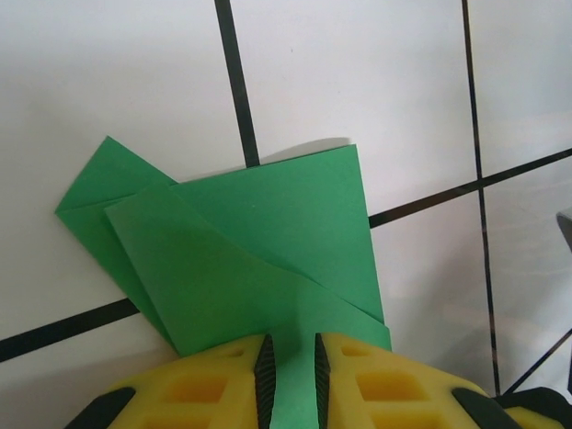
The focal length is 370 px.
Input: Does the spot at pixel [164, 105] fall at a range of less than 4cm from the camera? Answer yes or no.
Output: no
Input: Estimate how far from the lens the green paper at [269, 242] is. Measure in centimetres. Round it.
Output: 9
Input: Which is the closer of the two, the spot at pixel [466, 290] or the spot at pixel [317, 233]?
Output: spot at pixel [317, 233]
Input: Tell me the distance from the viewpoint to the spot at pixel [313, 289]. Measure in centimetres. Round it.
Output: 10
Input: depth of the spot at pixel [297, 417]
Measure in centimetres. Round it.
Output: 10
Input: Give the depth of the spot at pixel [208, 160] relative to the camera. Measure in centimetres. Round it.
Output: 9
Input: Would you say the spot at pixel [411, 88] lies more than 6.4cm from where the camera is? Answer yes or no.
Output: yes
Input: Please compute the straight-line distance between the green paper at [269, 242] and the spot at pixel [297, 417]. Measure in centimetres. Round it.
Output: 5
